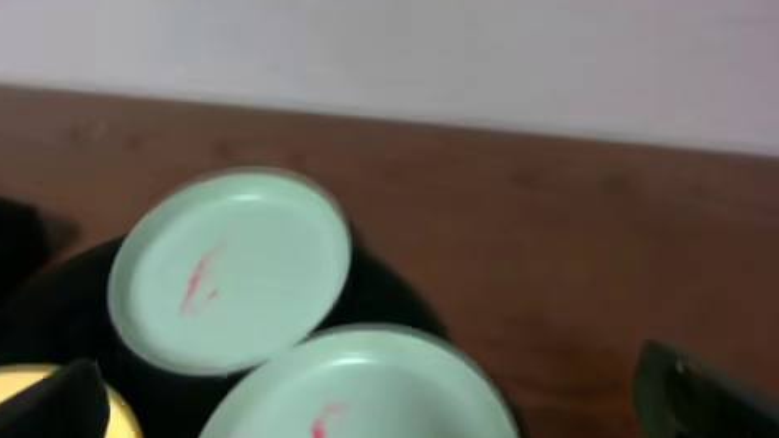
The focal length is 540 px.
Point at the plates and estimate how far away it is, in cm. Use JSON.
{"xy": [228, 270], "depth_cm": 42.1}
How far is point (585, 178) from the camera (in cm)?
53.1
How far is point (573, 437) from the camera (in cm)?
32.8
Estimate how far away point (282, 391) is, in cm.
34.3
